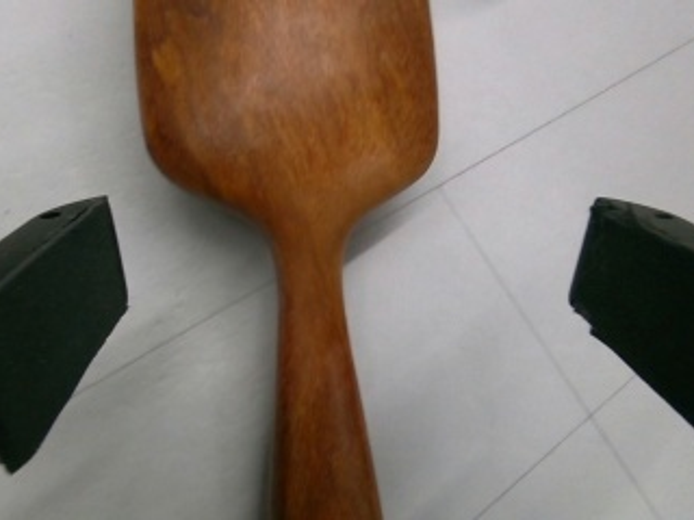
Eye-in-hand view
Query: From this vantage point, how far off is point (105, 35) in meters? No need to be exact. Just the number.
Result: 0.15
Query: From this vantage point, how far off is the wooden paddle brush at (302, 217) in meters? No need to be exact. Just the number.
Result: 0.09
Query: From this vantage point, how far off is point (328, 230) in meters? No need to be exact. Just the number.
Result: 0.10
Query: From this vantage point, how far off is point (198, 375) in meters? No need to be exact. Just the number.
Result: 0.13
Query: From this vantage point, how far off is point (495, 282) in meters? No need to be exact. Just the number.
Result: 0.16
